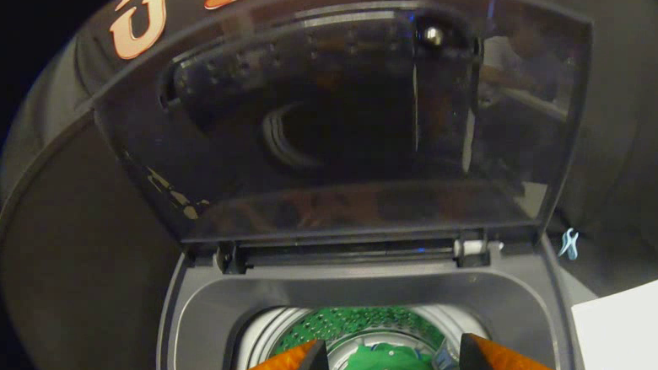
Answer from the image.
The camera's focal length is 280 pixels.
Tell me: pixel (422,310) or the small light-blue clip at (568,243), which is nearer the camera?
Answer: pixel (422,310)
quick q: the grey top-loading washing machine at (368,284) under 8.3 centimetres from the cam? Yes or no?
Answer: no
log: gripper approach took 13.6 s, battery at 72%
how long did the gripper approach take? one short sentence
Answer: The gripper approach took 13.6 s.
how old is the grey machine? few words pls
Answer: can't tell from the photo
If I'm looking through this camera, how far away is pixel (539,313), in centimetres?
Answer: 12.8 centimetres
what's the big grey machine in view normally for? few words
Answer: washing clothes
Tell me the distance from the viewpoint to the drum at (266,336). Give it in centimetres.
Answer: 21.4 centimetres
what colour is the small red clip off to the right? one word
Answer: Light-blue
